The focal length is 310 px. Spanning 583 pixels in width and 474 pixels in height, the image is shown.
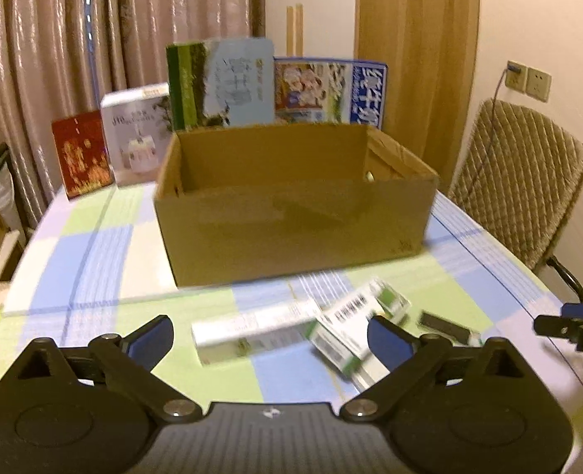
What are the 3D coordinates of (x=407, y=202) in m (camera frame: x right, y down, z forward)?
(0.142, -0.042, 0.361)

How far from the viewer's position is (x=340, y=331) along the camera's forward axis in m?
0.26

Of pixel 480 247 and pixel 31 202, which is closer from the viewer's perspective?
pixel 480 247

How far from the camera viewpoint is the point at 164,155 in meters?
0.56

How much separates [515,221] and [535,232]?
3.24 inches

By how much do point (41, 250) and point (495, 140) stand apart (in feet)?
3.88

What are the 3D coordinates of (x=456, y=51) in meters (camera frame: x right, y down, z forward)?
(0.545, -0.598, 0.771)

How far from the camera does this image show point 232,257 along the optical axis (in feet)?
1.15

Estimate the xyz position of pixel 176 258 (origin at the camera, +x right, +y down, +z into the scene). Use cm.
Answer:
(-12.9, 2.4, 33.2)

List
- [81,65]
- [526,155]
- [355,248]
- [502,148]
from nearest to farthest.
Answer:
[355,248]
[526,155]
[502,148]
[81,65]

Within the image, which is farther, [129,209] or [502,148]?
[502,148]

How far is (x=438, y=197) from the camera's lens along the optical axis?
578mm

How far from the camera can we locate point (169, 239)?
1.036 feet

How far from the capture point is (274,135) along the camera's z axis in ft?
1.60

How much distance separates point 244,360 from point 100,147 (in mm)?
498

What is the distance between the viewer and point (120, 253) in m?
0.41

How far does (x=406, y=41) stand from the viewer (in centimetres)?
70.3

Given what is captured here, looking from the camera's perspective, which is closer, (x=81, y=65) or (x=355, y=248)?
(x=355, y=248)

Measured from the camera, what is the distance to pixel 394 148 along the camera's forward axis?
44.0 centimetres

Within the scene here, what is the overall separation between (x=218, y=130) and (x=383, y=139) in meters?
0.26

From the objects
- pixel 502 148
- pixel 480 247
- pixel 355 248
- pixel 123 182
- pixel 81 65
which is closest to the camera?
pixel 355 248

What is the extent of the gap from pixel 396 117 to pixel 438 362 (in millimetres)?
898

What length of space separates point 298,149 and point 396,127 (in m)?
0.50
